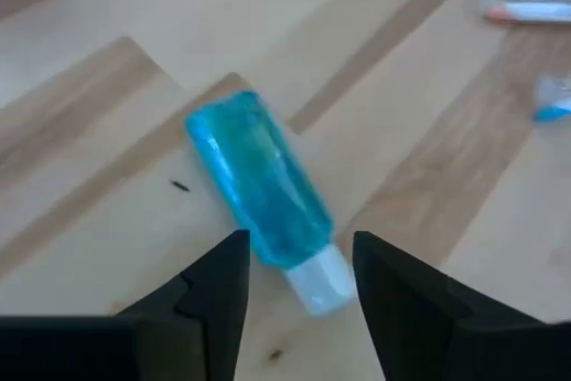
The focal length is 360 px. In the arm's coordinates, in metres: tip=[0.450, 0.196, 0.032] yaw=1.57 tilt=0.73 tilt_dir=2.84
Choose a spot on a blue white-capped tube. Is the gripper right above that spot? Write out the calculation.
Blue white-capped tube: pixel (568, 95)
Spot straight below the gripper: (278, 254)
Gap right in the picture ≈ 0.184 m
Gap up in the picture ≈ 0.102 m
Picture right, in the arm's axes = (cos(yaw), sin(yaw)) = (cos(1.57), sin(1.57)) = (0.001, 1.000)
Picture up, in the arm's axes = (-sin(yaw), cos(yaw)) = (-1.000, 0.001)
Move = gap right × picture right + gap up × picture up = 0.184 × (0.001, 1.000) + 0.102 × (-1.000, 0.001) = (-0.102, 0.184) m
Target = tip + move = (0.450, 0.196) + (-0.102, 0.184) = (0.348, 0.380) m
Length of the move = √((-0.102)² + 0.184²) = 0.210 m
Lined up (within 0.02 m)? 0.210 ≥ 0.02, so no
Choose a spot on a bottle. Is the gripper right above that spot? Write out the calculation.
Bottle: pixel (266, 189)
Spot straight below the gripper: (278, 254)
Gap right in the picture ≈ -0.006 m
Gap up in the picture ≈ 0.024 m
Picture right, in the arm's axes = (cos(yaw), sin(yaw)) = (cos(1.57), sin(1.57)) = (0.001, 1.000)
Picture up, in the arm's axes = (-sin(yaw), cos(yaw)) = (-1.000, 0.001)
Move = gap right × picture right + gap up × picture up = -0.006 × (0.001, 1.000) + 0.024 × (-1.000, 0.001) = (-0.024, -0.006) m
Target = tip + move = (0.450, 0.196) + (-0.024, -0.006) = (0.426, 0.190) m
Length of the move = √((-0.024)² + (-0.006)²) = 0.025 m
Lined up (within 0.02 m)? 0.025 ≥ 0.02, so no
